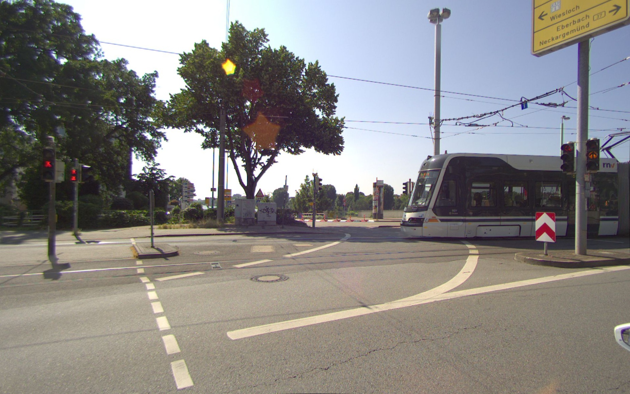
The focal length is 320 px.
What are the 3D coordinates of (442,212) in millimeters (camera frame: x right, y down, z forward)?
(5248, 523, 13570)

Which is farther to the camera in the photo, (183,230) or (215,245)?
(183,230)

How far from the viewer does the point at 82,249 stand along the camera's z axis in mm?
9012

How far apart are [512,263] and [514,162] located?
781cm

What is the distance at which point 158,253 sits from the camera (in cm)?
887

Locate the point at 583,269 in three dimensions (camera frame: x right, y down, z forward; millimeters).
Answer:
(5959, 1506, 7223)

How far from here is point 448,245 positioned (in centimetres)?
1105

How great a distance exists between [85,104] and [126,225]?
12292 mm

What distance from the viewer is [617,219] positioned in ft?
49.4

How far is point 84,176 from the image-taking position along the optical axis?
1465cm

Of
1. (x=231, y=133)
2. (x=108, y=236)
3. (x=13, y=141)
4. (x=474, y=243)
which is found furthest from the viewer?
(x=13, y=141)

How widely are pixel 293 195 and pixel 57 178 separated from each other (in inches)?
2106

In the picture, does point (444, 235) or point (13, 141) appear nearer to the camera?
point (444, 235)

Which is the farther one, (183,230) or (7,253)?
(183,230)

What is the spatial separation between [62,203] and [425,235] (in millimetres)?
17852

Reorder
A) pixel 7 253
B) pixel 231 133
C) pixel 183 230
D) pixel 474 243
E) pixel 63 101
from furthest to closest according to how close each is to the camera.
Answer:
1. pixel 231 133
2. pixel 63 101
3. pixel 183 230
4. pixel 474 243
5. pixel 7 253

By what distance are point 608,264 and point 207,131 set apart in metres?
27.6

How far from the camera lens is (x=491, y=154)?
13.8m

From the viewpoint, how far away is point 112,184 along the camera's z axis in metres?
36.9

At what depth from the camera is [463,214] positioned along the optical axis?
1366 centimetres

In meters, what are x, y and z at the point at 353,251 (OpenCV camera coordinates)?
(1.07, 1.48, 9.68)

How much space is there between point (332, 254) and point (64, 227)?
1437 cm

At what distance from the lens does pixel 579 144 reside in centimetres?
890
